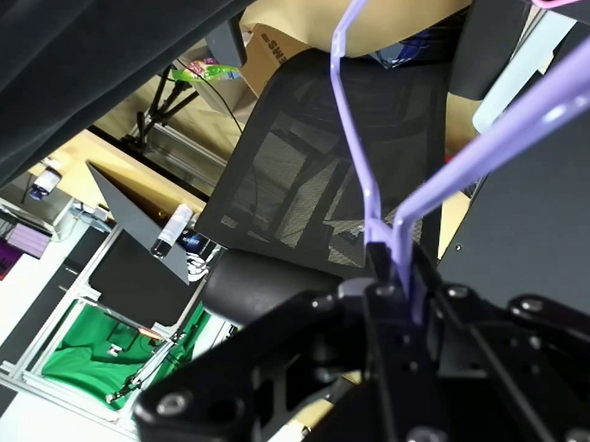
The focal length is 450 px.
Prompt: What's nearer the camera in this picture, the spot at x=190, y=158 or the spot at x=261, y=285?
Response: The spot at x=261, y=285

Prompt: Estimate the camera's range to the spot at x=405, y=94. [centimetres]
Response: 94.8 cm

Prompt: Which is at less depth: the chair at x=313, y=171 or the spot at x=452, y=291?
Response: The spot at x=452, y=291

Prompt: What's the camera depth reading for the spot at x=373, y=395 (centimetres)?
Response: 8.8 cm

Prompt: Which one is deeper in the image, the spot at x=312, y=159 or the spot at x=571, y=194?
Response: The spot at x=312, y=159

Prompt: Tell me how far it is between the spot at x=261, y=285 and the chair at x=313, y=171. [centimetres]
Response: 27.8 cm

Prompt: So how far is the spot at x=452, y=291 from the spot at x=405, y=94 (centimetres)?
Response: 89.1 cm

